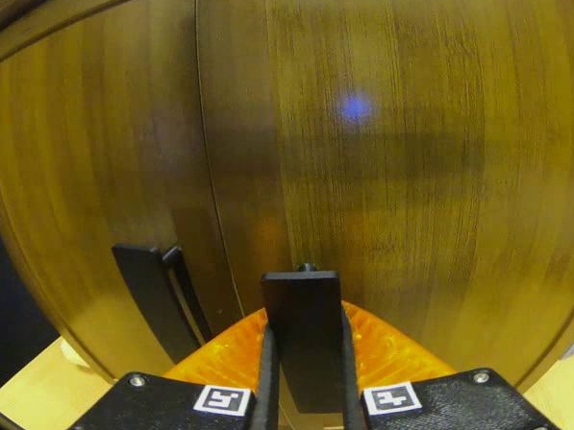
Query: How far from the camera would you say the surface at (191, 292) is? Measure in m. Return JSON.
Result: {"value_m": 0.172}
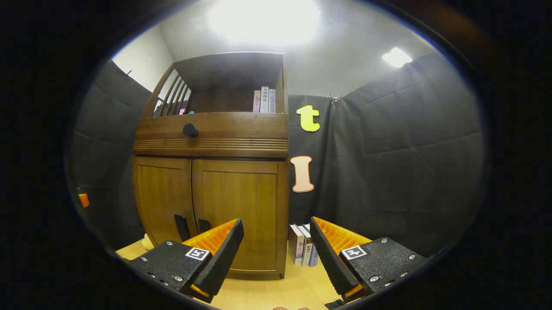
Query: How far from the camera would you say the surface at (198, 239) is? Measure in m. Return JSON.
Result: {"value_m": 0.083}
